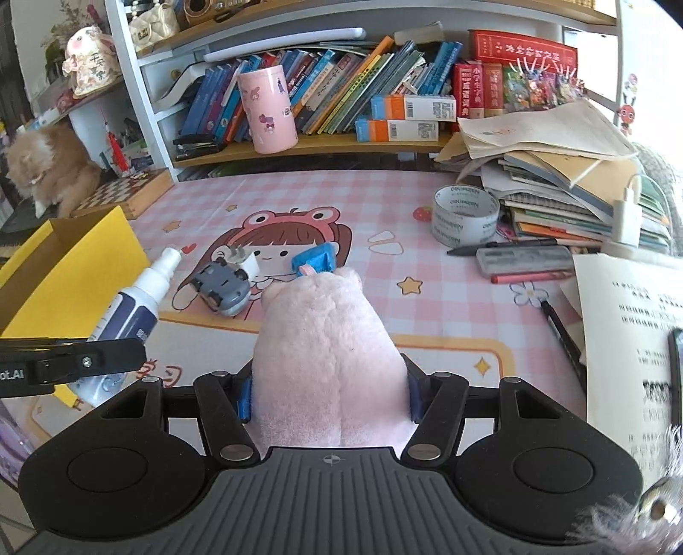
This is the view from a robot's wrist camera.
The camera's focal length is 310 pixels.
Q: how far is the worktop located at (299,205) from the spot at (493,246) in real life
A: 279mm
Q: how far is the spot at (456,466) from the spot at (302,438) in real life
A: 50mm
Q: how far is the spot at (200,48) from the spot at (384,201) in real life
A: 716mm
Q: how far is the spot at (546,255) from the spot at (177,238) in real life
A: 506mm
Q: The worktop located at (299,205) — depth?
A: 463mm
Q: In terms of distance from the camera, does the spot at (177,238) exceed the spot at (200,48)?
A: no
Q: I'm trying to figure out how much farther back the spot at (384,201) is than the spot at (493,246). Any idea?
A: 123mm
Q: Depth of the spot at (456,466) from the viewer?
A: 51mm
